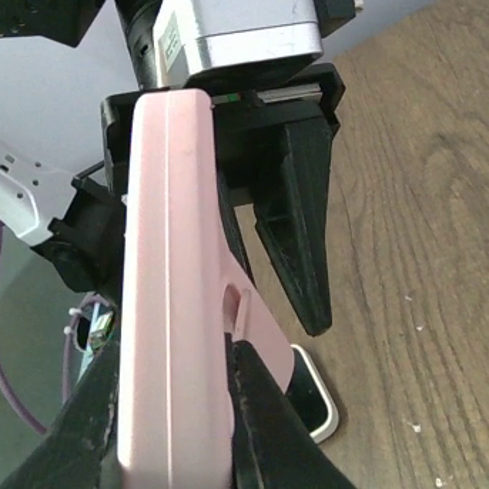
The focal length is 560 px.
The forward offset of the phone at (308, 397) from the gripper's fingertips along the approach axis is 8.7in.
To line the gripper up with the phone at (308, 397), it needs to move 3.4in to the right.
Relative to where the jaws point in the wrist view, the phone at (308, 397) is 9.4in down.
